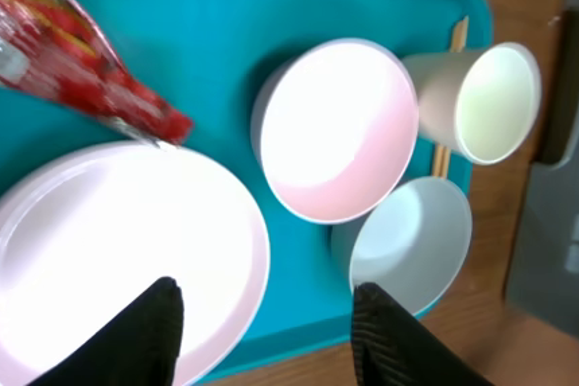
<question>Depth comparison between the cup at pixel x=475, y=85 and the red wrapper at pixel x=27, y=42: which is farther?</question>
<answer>The cup</answer>
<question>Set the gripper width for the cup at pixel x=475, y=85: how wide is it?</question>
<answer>Roughly 8.1 centimeters</answer>
